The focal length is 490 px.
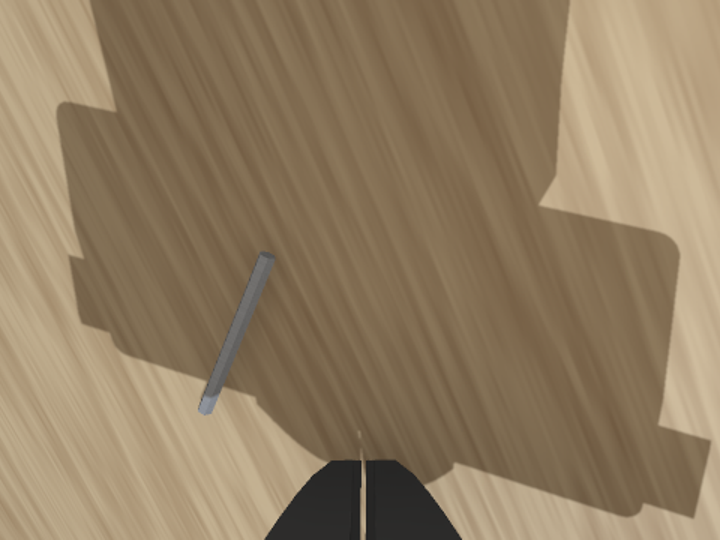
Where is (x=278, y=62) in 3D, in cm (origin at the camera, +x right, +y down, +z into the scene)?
(-1.6, -4.0, 9.6)

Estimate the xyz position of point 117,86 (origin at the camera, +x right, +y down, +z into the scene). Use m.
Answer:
(-0.052, -0.039, 0.109)

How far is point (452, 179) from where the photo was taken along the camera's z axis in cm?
9.1

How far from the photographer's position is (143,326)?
0.408ft

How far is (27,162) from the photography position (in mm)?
122

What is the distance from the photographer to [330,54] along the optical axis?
0.303ft

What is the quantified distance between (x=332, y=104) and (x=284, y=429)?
0.246 feet

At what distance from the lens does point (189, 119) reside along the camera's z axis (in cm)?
10.5

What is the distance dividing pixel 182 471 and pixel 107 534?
0.041 meters

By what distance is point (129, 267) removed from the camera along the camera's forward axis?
0.121 meters

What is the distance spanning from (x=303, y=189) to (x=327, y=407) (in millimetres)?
49

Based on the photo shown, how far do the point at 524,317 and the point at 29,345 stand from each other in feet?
0.425

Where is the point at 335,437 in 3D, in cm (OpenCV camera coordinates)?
(-0.6, 3.9, 11.5)

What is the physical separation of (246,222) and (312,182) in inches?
0.71

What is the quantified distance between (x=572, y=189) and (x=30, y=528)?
0.186 metres

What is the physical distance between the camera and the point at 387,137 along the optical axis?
9.3 cm

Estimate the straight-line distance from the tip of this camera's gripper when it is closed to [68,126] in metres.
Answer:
0.103

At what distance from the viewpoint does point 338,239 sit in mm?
102

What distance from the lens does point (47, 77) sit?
114mm

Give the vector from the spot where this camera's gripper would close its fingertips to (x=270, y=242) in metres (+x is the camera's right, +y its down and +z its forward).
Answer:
(-0.020, -0.052, -0.005)
